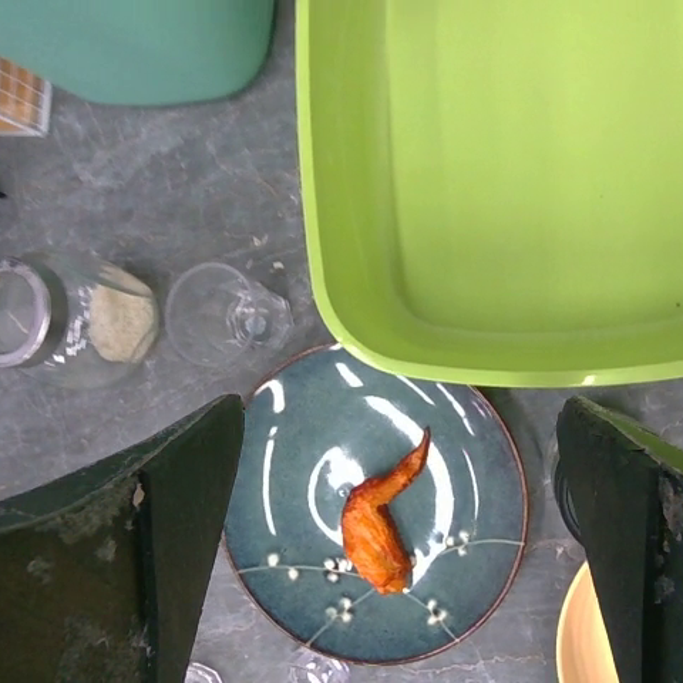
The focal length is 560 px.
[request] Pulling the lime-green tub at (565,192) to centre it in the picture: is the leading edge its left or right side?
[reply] Left
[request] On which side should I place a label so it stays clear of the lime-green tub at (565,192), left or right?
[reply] Left
